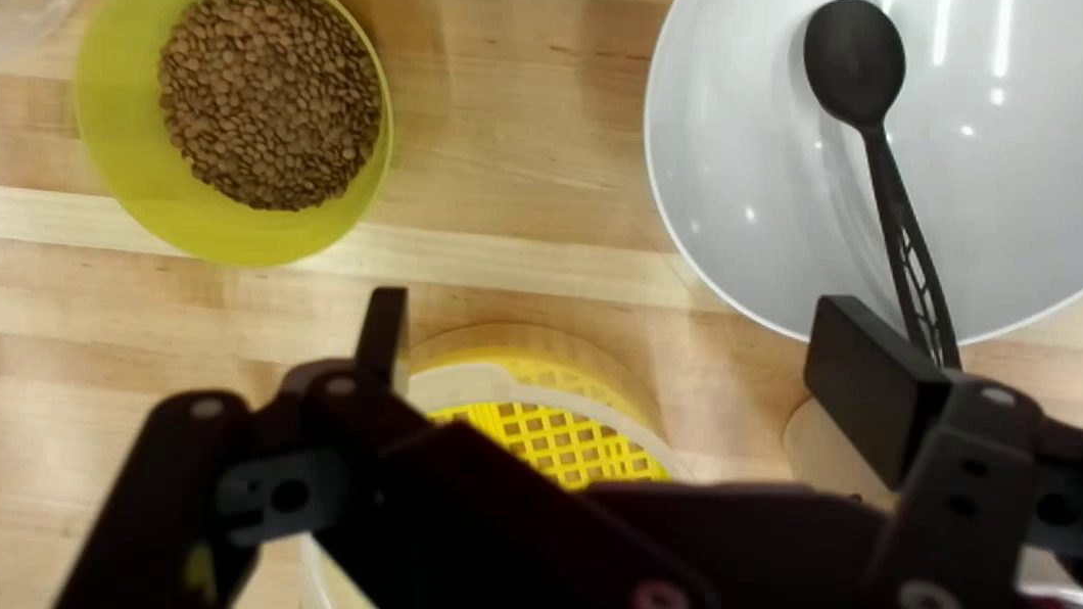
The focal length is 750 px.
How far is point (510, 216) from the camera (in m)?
0.332
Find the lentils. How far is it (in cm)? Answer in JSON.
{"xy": [273, 97], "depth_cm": 30.5}
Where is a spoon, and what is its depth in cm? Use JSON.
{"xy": [880, 159], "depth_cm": 27.4}
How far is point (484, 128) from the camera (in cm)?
31.7
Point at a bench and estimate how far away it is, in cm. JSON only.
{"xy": [518, 120], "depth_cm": 31.5}
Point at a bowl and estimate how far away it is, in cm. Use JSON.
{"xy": [1033, 159], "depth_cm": 27.5}
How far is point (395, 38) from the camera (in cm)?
30.6
